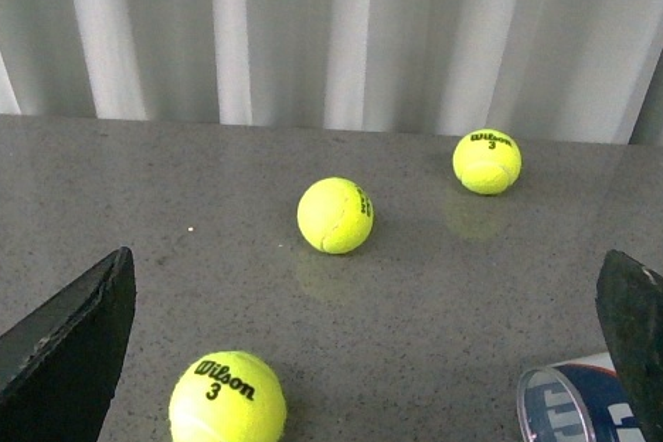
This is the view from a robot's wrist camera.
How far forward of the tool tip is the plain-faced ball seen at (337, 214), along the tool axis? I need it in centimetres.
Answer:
The plain-faced ball seen at (337, 214) is 31.4 centimetres ahead.
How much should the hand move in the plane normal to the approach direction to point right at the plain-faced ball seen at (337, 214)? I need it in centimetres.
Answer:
To line the gripper up with the plain-faced ball seen at (337, 214) in its own frame, it should move 1.6 centimetres to the right and 21.6 centimetres down.
